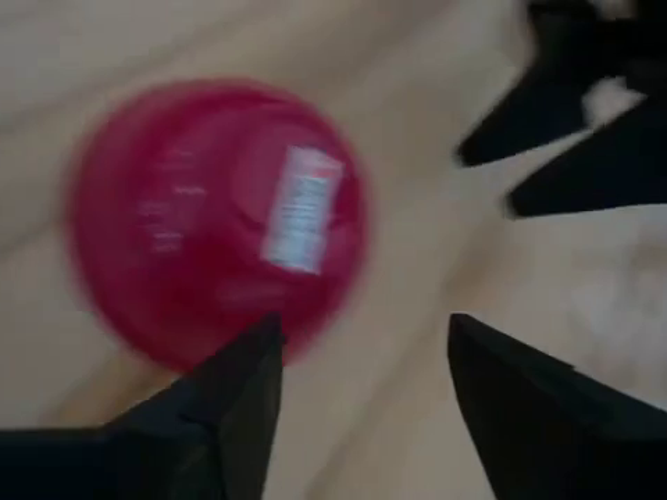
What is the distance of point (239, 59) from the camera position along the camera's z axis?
0.190 m

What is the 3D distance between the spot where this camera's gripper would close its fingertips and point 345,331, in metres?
0.092

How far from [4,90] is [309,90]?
0.117m

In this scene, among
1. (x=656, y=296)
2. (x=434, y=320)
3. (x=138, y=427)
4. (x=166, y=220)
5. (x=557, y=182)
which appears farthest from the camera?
(x=656, y=296)

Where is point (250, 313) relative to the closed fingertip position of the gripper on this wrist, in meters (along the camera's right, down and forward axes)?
(-0.034, -0.001, 0.024)

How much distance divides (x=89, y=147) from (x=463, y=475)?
22.5 cm

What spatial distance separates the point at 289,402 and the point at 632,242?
349 mm

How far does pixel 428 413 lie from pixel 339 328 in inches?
2.68

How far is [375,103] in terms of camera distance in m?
0.232

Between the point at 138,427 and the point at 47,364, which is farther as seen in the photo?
the point at 47,364

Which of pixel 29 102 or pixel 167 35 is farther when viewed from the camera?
pixel 167 35

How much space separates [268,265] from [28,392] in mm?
81

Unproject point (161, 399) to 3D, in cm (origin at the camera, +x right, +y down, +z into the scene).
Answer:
(-2.5, 2.2, 6.4)

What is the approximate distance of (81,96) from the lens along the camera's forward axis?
0.500ft

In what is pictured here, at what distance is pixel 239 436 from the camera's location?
68 millimetres

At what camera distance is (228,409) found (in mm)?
63

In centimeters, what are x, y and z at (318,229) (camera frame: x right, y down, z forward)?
(-0.4, -0.6, 13.8)

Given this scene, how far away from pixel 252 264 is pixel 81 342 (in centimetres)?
6.4

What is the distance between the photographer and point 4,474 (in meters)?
0.035

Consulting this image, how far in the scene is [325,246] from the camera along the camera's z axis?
0.465ft

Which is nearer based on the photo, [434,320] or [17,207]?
[17,207]

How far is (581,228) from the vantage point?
1.102 ft

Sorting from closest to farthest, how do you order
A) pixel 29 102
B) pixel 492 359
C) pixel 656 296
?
pixel 492 359
pixel 29 102
pixel 656 296

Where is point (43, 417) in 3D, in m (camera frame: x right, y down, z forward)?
(-0.087, 0.050, 0.133)

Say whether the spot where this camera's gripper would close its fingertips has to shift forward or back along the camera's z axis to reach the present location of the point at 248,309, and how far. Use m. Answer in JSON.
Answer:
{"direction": "forward", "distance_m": 0.024}

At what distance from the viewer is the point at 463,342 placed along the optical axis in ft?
0.302

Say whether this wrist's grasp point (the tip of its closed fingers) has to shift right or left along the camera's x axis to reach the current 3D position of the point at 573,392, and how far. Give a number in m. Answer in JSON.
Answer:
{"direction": "right", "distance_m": 0.026}
